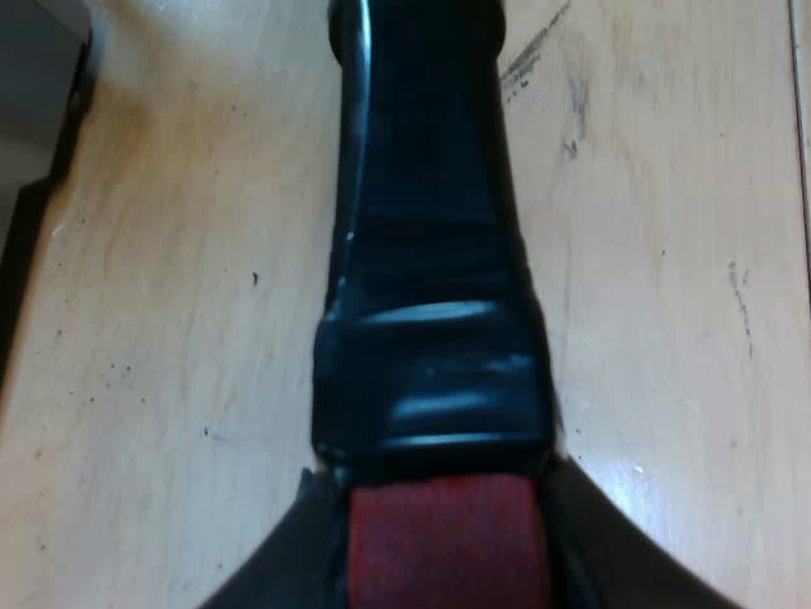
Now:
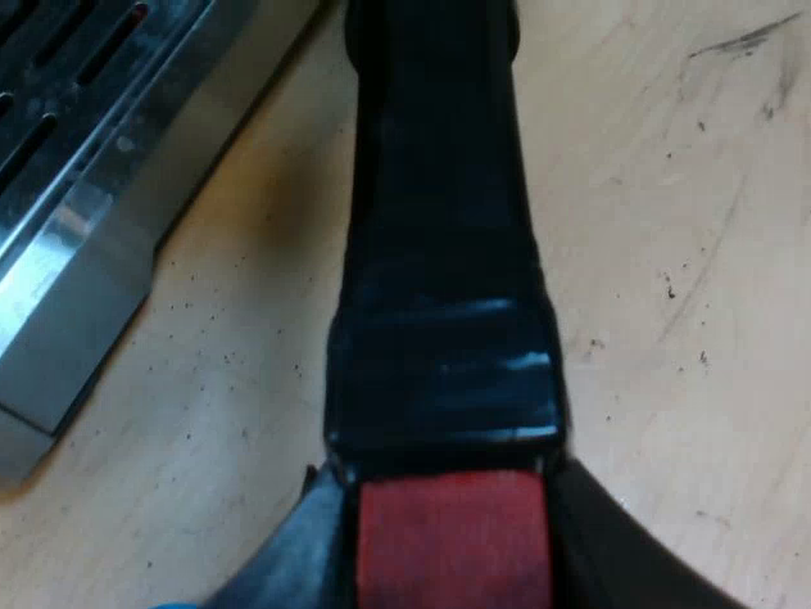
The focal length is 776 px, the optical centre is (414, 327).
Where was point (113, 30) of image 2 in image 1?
out of view
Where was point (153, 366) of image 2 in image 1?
out of view
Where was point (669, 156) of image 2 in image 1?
hidden
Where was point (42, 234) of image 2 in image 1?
out of view
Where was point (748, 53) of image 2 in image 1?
[524, 83]
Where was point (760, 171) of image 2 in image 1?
[585, 228]
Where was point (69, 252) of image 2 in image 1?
out of view
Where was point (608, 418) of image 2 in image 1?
out of view
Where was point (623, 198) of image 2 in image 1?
hidden
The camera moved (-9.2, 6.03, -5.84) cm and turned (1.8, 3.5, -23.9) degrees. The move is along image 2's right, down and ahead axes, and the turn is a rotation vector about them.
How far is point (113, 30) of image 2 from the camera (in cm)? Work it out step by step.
Match in image 1: out of view, so can't triangulate
Estimated depth ≈ 24.6 cm
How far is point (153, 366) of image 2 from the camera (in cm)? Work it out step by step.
Match in image 1: out of view, so can't triangulate
Estimated depth ≈ 26.5 cm
